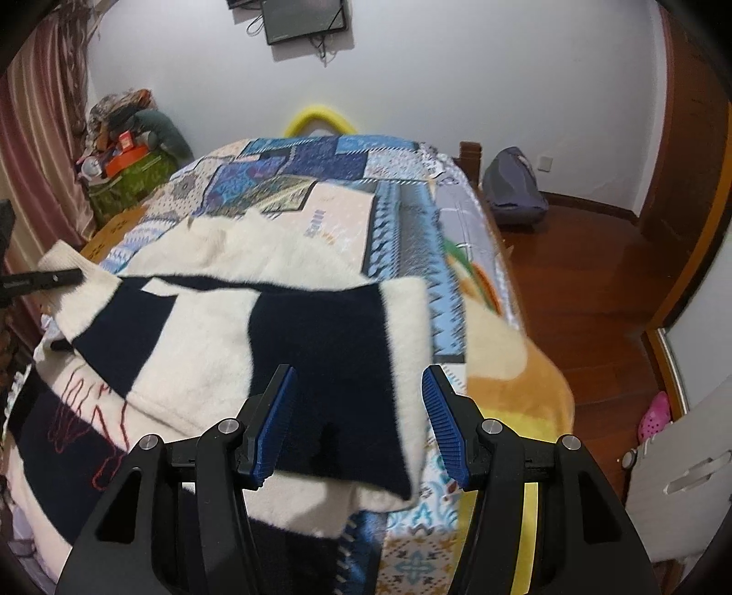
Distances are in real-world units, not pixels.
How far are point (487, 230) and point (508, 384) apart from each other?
1.094ft

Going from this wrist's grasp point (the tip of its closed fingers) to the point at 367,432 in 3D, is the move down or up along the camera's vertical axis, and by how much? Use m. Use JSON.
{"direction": "down", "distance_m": 0.035}

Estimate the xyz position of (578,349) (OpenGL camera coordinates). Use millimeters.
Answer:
(772, -158, -751)

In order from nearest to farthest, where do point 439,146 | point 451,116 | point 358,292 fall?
point 358,292 → point 451,116 → point 439,146

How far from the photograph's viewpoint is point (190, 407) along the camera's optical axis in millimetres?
156

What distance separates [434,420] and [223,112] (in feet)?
5.805

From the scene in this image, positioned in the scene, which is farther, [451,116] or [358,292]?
[451,116]

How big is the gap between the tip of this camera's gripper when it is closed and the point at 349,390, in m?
0.035

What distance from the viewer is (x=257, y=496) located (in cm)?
13.1

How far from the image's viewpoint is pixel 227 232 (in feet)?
0.952

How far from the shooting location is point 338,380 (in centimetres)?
16.5

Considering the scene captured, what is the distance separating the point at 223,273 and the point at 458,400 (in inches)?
10.00

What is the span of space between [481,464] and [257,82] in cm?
167.7

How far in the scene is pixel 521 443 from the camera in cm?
6.3

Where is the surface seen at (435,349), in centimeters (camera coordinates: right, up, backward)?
(5.7, -3.3, -19.6)

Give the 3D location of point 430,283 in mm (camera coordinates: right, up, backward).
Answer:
(62, 17, -232)

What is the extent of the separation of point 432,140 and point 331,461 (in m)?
1.524

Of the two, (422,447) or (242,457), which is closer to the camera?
(242,457)

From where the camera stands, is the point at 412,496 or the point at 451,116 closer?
the point at 412,496

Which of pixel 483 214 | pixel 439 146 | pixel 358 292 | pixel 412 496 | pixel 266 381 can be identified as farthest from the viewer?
pixel 439 146

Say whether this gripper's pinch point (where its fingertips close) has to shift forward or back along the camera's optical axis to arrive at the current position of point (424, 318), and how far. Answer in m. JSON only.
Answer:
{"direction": "forward", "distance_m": 0.058}

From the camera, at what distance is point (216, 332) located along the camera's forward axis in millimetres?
197

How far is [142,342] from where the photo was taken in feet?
0.632

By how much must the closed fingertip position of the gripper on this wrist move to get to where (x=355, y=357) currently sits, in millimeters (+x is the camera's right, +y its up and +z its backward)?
(-2, 3, -43)

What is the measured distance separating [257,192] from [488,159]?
1.379m

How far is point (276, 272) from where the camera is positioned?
25.6 centimetres

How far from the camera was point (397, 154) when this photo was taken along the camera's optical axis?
57.1 centimetres
